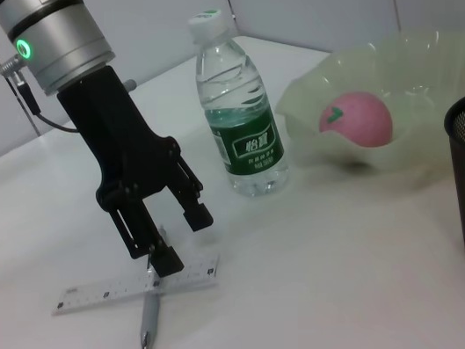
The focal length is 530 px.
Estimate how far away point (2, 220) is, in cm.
66.2
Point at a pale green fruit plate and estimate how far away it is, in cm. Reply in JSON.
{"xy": [423, 59], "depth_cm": 56.2}
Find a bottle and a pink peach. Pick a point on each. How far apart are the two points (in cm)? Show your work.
Bottle: pixel (243, 115), depth ≈ 47.2 cm
Pink peach: pixel (357, 119), depth ≈ 47.5 cm
Difference in the image plane ≈ 10.2 cm
Depth difference = 47.5 - 47.2 = 0.3 cm
Total distance = √(difference in the image plane² + depth difference²) = √(10.2² + 0.3²) = 10.2 cm
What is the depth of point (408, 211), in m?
0.429
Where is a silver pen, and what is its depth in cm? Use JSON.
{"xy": [151, 314], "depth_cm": 41.8}
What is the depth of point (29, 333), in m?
0.461
